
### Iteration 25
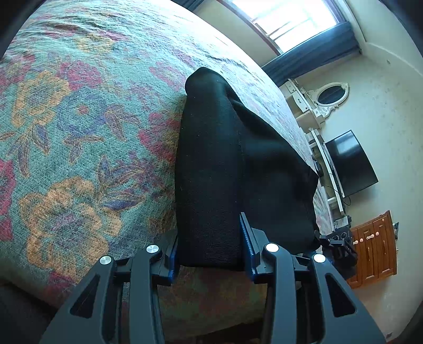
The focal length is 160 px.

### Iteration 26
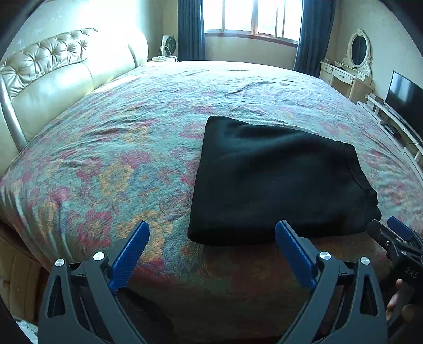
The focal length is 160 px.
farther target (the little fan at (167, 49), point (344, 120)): little fan at (167, 49)
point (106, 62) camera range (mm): 818
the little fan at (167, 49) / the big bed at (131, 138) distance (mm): 2637
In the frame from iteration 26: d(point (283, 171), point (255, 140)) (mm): 74
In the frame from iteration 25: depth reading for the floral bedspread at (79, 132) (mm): 97
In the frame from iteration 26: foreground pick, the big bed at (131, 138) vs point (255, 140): point (255, 140)
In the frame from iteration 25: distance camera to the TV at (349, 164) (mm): 1440
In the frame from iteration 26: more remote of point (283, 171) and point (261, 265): point (283, 171)
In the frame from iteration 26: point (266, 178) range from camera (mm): 196
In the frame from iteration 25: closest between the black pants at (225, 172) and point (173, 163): black pants at (225, 172)
